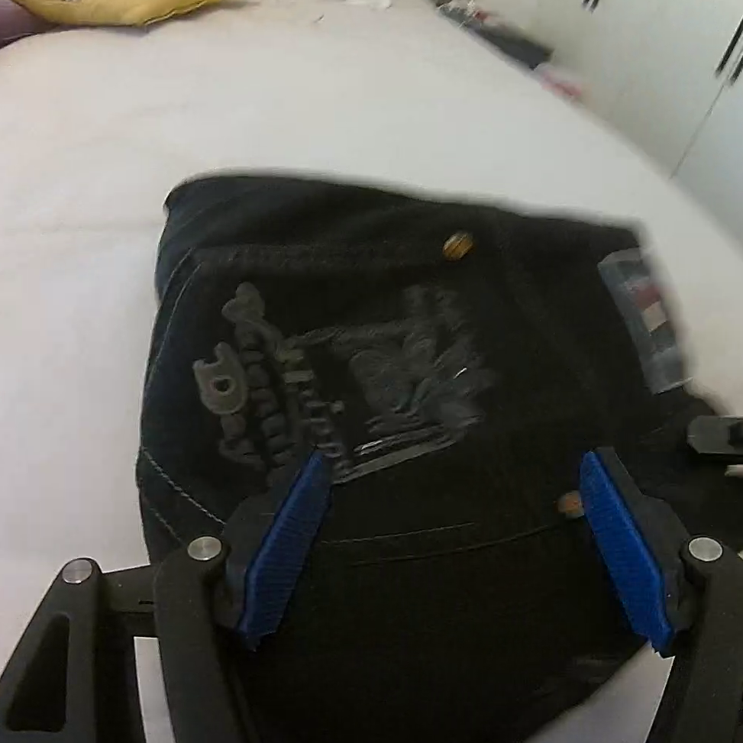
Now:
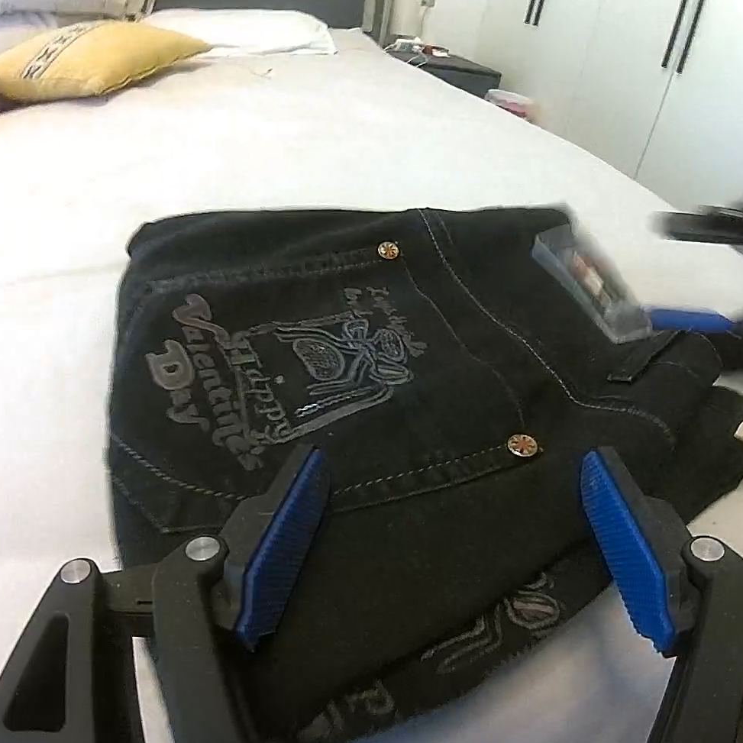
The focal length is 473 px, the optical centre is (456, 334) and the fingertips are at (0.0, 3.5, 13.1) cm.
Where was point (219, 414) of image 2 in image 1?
[274, 450]
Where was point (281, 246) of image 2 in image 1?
[337, 226]
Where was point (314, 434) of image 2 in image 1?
[374, 477]
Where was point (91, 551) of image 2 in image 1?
[102, 557]
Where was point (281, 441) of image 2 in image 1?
[339, 482]
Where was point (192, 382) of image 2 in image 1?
[244, 405]
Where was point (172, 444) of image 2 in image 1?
[222, 485]
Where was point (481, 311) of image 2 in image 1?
[546, 338]
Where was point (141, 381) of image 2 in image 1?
[186, 395]
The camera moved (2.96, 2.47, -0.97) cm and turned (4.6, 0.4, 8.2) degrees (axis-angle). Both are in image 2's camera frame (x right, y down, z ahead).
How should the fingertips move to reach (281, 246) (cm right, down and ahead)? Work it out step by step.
Same point in image 1: (337, 226)
Lens distortion: too large to triangulate
Estimated depth ≈ 22.7 cm
Right of the camera ≈ -9.0 cm
Down from the camera ≈ -4.5 cm
Offset = (right, down, depth) - fingertips = (-9.0, -4.5, 22.7) - (0.0, 3.5, 13.1) = (-9.0, -8.0, 9.6) cm
Between the fingers? no
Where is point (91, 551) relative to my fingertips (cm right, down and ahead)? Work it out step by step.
Same point in image 1: (102, 557)
Lens distortion: too large to triangulate
Estimated depth ≈ 11.8 cm
Right of the camera ≈ -13.2 cm
Down from the camera ≈ 7.8 cm
Offset = (right, down, depth) - fingertips = (-13.2, 7.8, 11.8) - (0.0, 3.5, 13.1) = (-13.2, 4.3, -1.3) cm
Between the fingers? no
